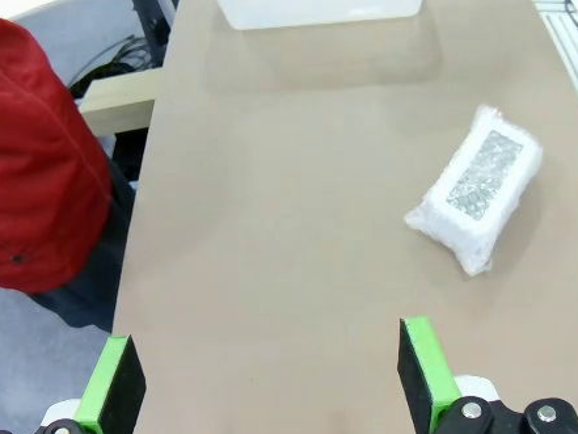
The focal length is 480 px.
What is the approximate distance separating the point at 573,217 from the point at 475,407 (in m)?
0.481

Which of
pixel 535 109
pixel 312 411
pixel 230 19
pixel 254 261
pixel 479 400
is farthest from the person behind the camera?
pixel 230 19

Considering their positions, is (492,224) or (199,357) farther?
(199,357)

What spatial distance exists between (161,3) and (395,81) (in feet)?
2.949

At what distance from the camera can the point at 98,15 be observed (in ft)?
7.599

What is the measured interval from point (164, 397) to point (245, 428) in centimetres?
9.1

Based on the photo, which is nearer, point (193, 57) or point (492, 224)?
point (492, 224)

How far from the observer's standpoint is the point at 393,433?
1.349 feet

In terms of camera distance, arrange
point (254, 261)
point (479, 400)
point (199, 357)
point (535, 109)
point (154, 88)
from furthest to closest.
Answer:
point (154, 88), point (535, 109), point (254, 261), point (199, 357), point (479, 400)

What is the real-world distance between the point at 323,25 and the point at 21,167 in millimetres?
474

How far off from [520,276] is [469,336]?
0.287 ft

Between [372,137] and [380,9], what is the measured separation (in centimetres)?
21.7

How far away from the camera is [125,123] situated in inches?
66.56

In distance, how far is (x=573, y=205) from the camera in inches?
19.20

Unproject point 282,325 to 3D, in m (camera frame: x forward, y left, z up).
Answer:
(0.477, 0.006, -0.111)

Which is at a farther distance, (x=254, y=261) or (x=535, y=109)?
(x=535, y=109)

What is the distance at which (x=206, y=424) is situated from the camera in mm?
438

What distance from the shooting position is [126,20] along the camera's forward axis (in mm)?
2236

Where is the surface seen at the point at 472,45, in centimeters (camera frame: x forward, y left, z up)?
(61.9, -26.5, 24.4)

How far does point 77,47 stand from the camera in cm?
220.6

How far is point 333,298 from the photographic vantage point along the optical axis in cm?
48.3

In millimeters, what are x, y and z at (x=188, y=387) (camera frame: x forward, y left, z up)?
(458, 101, -174)

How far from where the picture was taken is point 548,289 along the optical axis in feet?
1.477
